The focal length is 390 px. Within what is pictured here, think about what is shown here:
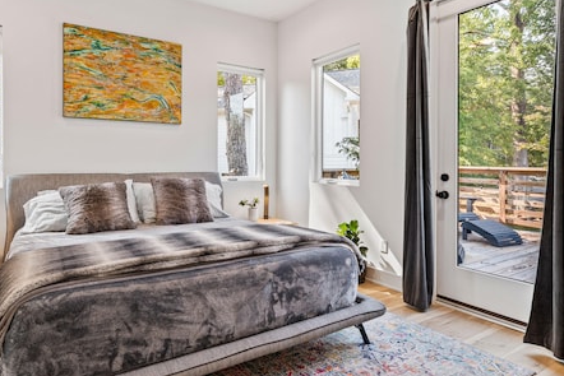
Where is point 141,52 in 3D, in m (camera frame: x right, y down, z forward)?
(-1.48, -1.42, 3.80)

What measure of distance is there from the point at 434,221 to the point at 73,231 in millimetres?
2845

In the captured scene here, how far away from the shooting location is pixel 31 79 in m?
3.24

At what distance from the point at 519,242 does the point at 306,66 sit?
2.78 m

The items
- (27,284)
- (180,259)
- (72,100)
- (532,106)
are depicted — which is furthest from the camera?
(72,100)

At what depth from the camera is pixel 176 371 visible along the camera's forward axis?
5.78 feet

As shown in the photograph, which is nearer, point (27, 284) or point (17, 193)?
point (27, 284)

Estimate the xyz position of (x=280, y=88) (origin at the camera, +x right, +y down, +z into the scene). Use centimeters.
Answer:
(-4, -130, 496)

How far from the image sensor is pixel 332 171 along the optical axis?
4.49 metres

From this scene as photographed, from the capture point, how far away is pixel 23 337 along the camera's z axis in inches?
56.6

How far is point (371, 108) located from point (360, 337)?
2.12m

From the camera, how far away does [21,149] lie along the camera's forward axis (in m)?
3.23

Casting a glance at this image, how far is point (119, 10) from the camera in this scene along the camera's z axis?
367 centimetres

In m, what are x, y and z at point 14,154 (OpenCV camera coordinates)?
(-2.40, -0.29, 3.20)

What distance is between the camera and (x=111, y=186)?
307 cm

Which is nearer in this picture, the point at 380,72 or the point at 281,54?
the point at 380,72

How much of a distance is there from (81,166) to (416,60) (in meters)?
3.18

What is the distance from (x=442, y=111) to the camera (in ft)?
10.9

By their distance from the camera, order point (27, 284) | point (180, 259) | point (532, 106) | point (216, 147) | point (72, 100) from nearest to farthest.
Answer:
point (27, 284) < point (180, 259) < point (532, 106) < point (72, 100) < point (216, 147)

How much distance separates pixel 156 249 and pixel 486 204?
2440 mm

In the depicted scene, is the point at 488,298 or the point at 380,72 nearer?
the point at 488,298

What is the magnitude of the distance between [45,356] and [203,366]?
0.69 m

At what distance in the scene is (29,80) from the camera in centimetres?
324
